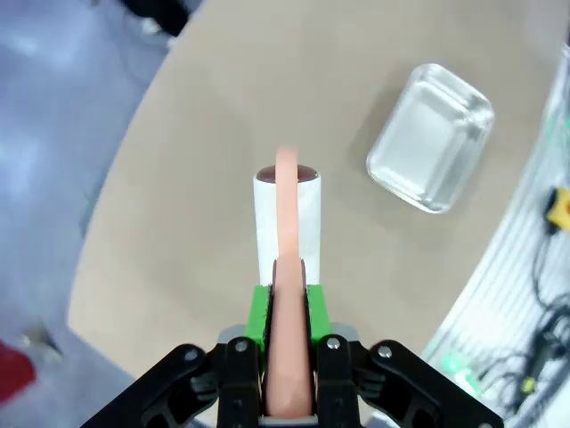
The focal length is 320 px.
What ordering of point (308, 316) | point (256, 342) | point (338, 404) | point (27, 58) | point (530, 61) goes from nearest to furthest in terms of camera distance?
point (338, 404)
point (256, 342)
point (308, 316)
point (530, 61)
point (27, 58)

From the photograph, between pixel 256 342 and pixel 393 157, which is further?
pixel 393 157

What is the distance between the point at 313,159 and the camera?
45.3 cm

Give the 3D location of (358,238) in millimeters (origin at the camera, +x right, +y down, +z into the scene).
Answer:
(108, 28, 459)

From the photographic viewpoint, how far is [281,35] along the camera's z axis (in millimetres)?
437

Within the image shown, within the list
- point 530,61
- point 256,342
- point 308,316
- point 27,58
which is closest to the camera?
point 256,342

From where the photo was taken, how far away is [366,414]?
0.486m

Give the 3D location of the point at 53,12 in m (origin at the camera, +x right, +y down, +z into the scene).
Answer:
(-1.454, -1.305, 1.356)

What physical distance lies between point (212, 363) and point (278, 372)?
23mm

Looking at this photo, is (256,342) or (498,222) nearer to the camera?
(256,342)

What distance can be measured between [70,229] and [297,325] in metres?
1.811

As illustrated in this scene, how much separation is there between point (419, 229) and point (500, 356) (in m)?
0.471

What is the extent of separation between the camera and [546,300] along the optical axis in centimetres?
57.3

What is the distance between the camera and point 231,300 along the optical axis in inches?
19.23

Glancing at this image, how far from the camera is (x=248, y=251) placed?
47.7 centimetres

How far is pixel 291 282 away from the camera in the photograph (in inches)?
5.57

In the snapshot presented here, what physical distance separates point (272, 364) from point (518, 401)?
892mm

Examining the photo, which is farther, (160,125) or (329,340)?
(160,125)

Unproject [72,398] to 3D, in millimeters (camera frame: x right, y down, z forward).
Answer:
(-1462, 1238, 1650)

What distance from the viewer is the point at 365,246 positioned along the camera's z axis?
0.459 metres

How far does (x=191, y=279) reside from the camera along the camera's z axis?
491 mm

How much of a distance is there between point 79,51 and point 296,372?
77.78 inches

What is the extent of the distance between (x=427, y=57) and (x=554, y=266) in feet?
1.863
